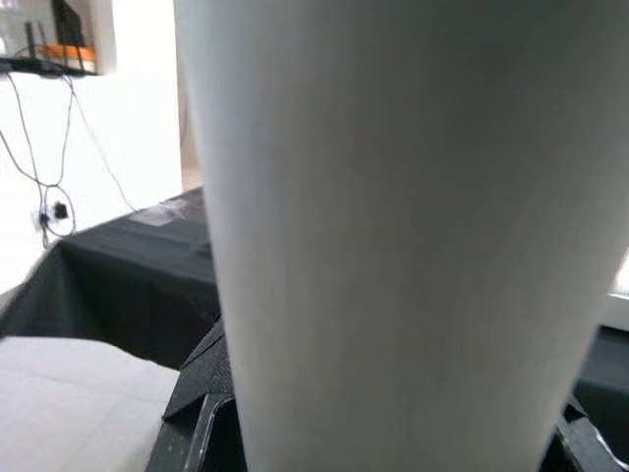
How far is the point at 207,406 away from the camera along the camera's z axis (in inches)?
2.51

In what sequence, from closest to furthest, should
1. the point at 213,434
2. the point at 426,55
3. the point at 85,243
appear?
1. the point at 426,55
2. the point at 213,434
3. the point at 85,243

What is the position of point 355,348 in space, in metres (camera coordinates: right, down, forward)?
(0.005, 0.015, 0.049)

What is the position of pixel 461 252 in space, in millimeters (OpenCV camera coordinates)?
(16, 2, 42)

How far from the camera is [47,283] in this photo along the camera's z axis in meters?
0.450

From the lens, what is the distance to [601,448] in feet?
0.205

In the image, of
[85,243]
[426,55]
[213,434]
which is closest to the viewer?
[426,55]

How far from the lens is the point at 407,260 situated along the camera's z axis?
0.043 m

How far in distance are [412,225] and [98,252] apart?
1.681 ft

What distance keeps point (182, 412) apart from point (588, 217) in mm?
65

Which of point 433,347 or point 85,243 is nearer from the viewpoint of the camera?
point 433,347

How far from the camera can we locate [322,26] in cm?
3.7

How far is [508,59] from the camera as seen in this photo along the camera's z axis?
1.41 inches

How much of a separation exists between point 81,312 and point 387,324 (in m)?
0.517

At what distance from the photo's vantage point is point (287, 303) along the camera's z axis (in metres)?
0.050

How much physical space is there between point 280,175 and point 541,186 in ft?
0.089

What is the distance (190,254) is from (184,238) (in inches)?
2.06

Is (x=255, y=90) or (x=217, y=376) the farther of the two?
(x=217, y=376)

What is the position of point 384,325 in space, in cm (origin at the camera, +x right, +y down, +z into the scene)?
(0.8, 1.1, 4.7)

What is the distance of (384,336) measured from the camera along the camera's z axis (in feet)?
0.155

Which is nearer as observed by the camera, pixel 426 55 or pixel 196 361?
pixel 426 55

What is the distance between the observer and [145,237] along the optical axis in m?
0.540

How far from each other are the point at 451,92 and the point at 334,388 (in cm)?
3.8
